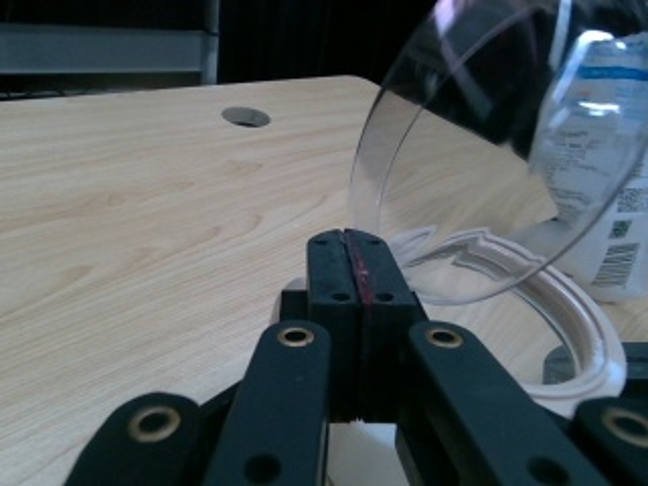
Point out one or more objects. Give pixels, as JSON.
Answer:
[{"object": "lid", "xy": [458, 175]}]

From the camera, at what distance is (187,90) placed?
46.1 centimetres

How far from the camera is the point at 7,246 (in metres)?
0.232

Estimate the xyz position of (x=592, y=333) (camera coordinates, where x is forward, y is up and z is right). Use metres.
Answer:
(0.133, -0.027, 0.079)

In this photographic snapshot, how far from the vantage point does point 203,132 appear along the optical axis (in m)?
0.392

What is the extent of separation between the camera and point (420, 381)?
0.221 ft

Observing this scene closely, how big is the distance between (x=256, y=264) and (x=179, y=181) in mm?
104

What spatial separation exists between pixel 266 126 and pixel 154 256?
0.219 meters

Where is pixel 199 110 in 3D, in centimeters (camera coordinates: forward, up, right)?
(42.7, 13.2, -12.4)

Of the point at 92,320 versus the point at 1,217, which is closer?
the point at 92,320

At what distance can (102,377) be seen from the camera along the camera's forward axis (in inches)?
7.36

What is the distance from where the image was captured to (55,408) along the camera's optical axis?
0.172 metres

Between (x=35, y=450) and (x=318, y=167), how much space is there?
29.1cm

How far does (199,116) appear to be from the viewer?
0.416 metres

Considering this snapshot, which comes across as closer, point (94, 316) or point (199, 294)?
point (94, 316)

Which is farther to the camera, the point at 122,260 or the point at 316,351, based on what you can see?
the point at 122,260

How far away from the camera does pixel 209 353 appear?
0.210 metres

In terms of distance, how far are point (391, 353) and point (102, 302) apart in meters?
0.187
